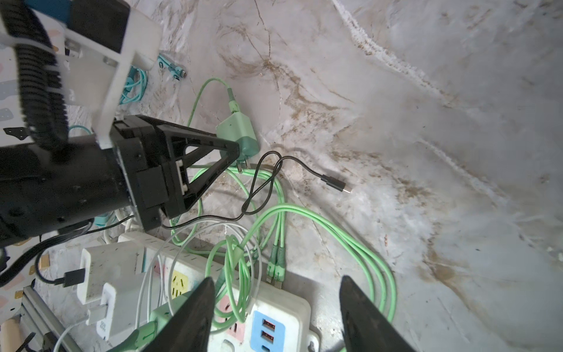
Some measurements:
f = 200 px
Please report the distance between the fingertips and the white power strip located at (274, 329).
11.4 cm.

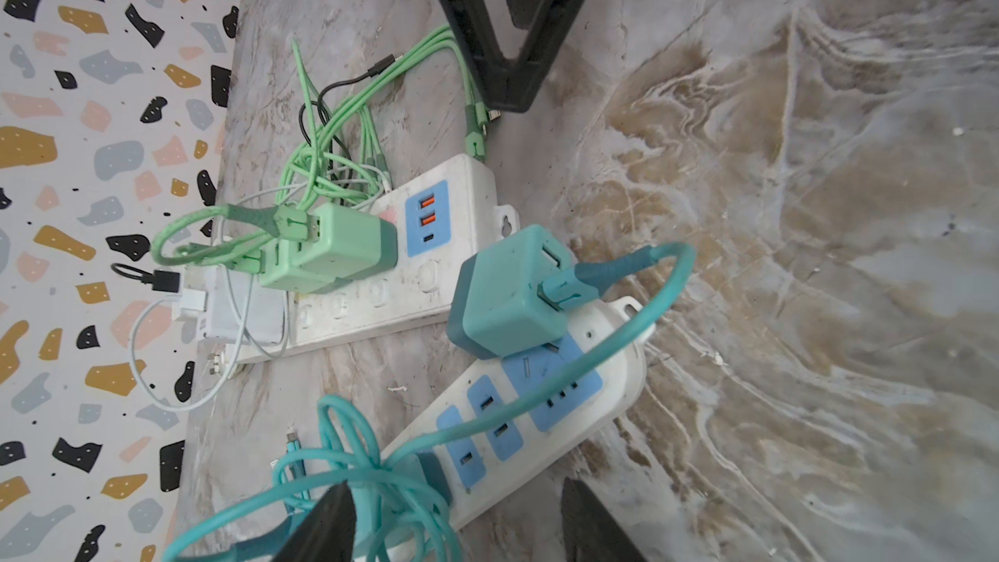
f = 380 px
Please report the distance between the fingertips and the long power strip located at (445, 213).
13.7 cm.

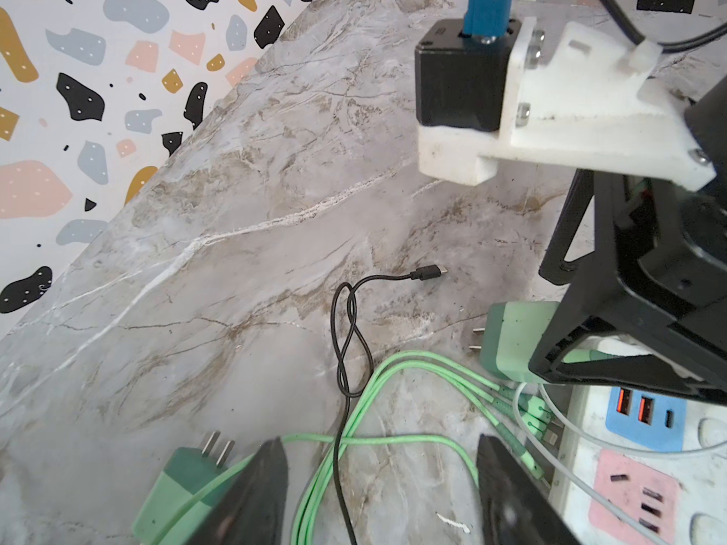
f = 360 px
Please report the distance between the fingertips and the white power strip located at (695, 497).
17.0 cm.

